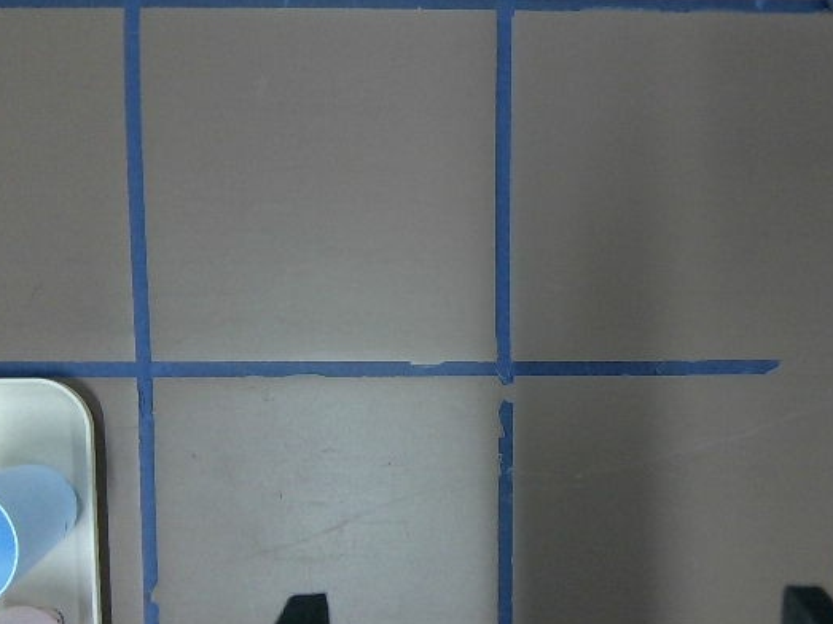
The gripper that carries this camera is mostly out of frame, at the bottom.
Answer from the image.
sideways move to the cup @ column 29, row 503: 29 cm to the left.
